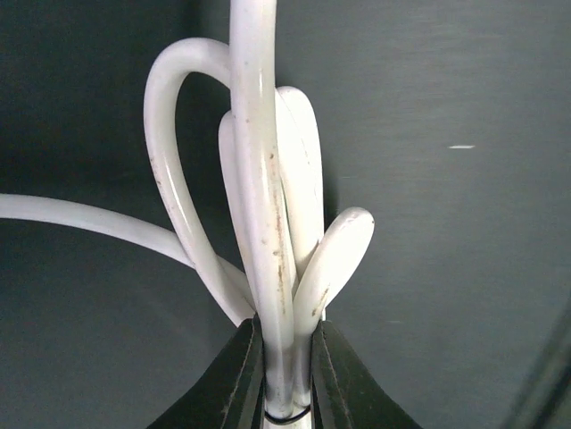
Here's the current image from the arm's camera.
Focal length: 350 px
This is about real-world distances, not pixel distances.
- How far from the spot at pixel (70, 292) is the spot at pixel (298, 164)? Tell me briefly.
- I get 0.104 meters.
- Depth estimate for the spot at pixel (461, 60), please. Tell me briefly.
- Roughly 0.098 meters from the viewpoint.
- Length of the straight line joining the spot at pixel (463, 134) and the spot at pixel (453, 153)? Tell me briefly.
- I'd say 0.006 meters.
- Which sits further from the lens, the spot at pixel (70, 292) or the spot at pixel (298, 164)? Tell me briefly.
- the spot at pixel (70, 292)
